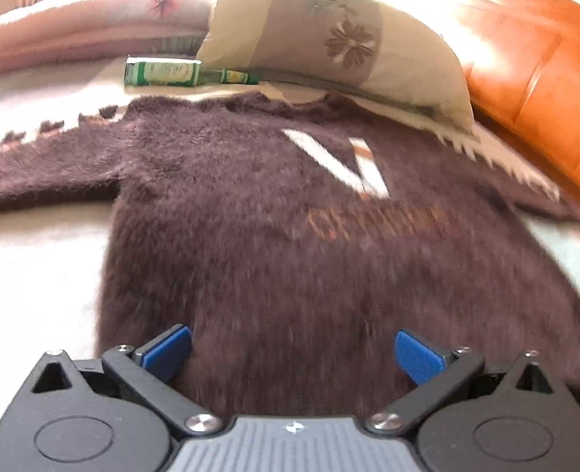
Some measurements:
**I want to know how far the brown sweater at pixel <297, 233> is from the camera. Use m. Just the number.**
0.206

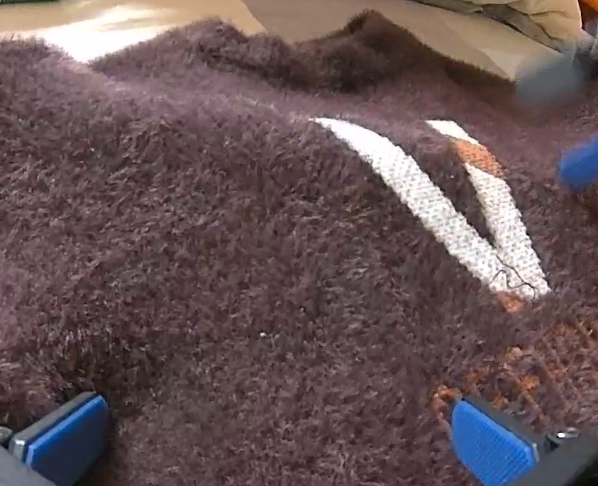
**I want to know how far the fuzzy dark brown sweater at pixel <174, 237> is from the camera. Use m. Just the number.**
0.189

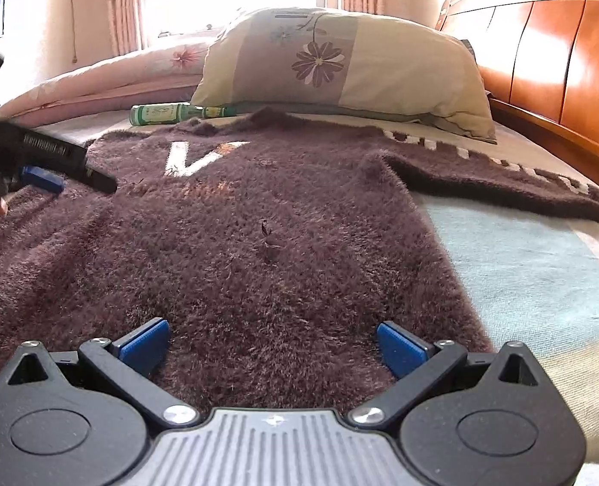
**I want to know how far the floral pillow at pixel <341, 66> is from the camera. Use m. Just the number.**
0.566

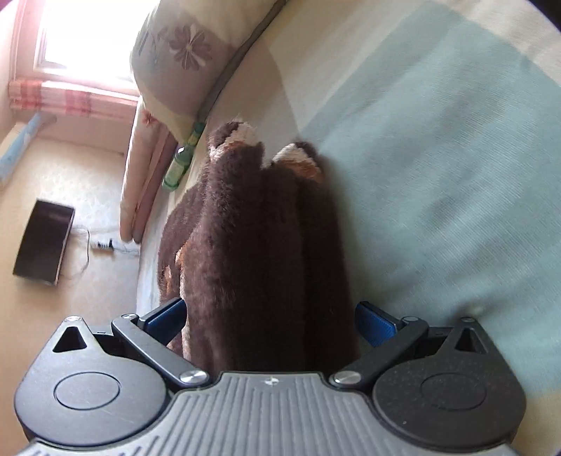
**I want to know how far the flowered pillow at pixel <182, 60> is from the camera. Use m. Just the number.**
0.444

